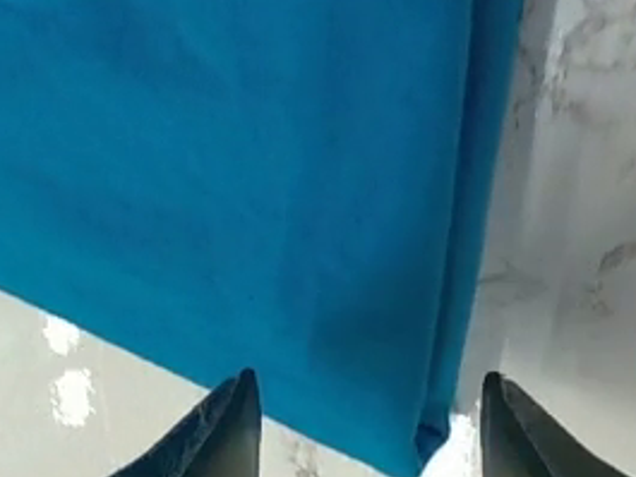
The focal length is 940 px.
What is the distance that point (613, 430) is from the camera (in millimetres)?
153

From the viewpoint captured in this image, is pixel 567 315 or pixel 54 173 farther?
pixel 54 173

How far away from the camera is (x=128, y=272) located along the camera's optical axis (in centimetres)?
18.0

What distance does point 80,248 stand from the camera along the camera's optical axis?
0.184 m

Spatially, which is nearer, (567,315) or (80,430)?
(567,315)

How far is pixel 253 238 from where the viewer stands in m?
0.161

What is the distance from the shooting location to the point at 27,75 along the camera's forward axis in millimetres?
173

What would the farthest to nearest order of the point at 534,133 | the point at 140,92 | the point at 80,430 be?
the point at 80,430
the point at 140,92
the point at 534,133

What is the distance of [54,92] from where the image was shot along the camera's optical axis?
0.562 ft

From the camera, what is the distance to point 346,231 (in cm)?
15.0

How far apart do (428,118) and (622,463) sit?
0.069 m

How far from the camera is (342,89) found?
0.462ft

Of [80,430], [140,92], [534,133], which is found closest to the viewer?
[534,133]

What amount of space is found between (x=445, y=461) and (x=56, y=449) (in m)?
0.127

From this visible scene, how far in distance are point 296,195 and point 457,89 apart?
3.4 centimetres

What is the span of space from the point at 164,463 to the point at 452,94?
63 millimetres

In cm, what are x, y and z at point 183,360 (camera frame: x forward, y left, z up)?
(18.4, 2.6, -2.4)

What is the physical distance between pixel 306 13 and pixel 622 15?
45mm

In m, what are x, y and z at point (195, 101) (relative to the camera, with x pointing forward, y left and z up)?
(0.156, 0.020, 0.022)

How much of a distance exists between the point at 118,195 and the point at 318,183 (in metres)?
0.043

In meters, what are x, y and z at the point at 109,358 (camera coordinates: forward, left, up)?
(0.226, 0.049, -0.029)

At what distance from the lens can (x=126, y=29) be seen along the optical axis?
0.518ft

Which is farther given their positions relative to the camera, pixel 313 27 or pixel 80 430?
pixel 80 430
